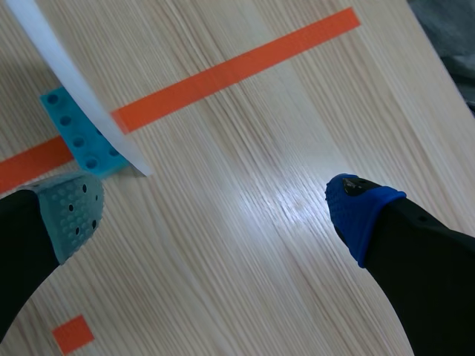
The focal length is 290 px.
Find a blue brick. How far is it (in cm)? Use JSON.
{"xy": [94, 155], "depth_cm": 19.1}
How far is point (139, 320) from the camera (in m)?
0.206
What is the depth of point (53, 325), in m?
0.194
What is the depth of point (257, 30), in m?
0.252
